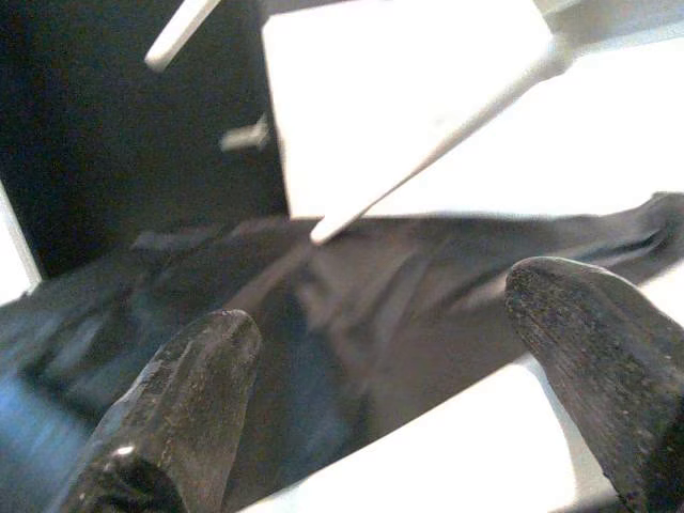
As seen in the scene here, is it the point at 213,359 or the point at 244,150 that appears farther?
the point at 244,150

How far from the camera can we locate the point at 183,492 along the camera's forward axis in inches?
2.51

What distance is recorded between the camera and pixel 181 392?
66 mm

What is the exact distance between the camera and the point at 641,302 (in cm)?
7.0

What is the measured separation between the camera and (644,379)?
2.39 inches

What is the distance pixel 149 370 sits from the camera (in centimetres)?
7.3

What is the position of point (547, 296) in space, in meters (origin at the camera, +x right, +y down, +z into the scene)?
(0.041, 0.009, 0.085)

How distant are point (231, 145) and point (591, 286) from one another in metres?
0.833

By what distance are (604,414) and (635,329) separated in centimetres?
1.5

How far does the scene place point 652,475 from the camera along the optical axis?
6.1 cm

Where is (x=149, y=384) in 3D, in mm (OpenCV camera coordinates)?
(-30, 21, 68)

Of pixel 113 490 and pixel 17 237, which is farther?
pixel 17 237

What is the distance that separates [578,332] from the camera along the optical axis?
75mm

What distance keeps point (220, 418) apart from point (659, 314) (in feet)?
0.247

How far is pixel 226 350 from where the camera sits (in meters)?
0.082

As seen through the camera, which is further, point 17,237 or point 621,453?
point 17,237

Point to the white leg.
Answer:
(428, 460)
